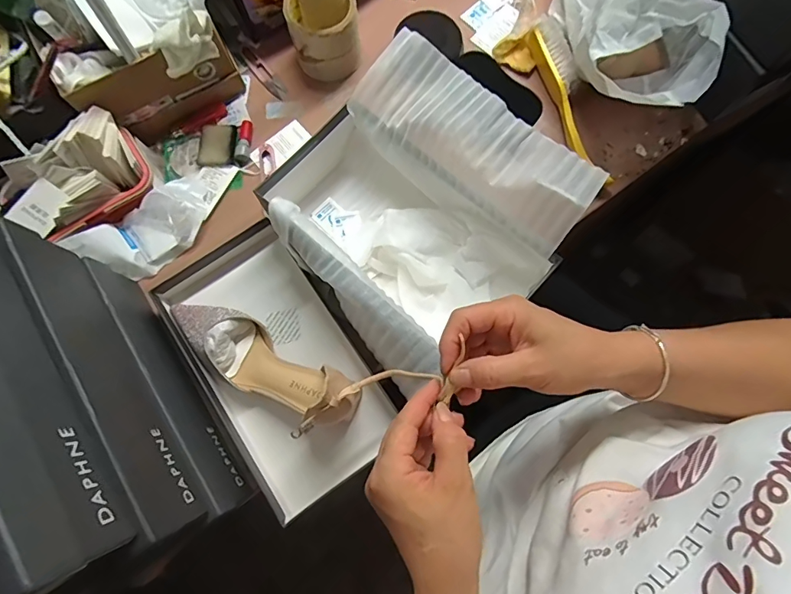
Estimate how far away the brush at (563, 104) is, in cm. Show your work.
Opposite edges: (533, 27), (588, 161)
Actual size parallel to the image plane ≈ 18.1 cm
Size in the image = √((588 − 533)² + (161 − 27)²) = 145 px
Focal length ≈ 450 px
Distance = focal length × actual size / size in the image = 450 × 18.1 / 145 = 56.2 cm
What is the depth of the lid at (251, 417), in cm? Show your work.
Opposite edges: (210, 254), (350, 477)
Actual size parallel to the image plane ≈ 30.8 cm
Size in the image = √((350 − 210)² + (477 − 254)²) = 263 px
Distance = focal length × actual size / size in the image = 450 × 30.8 / 263 = 52.7 cm
